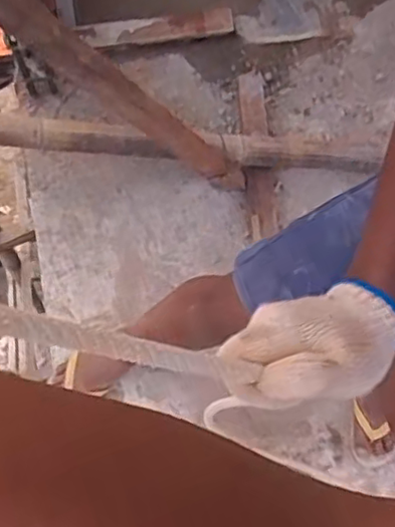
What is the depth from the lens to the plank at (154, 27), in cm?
153.9
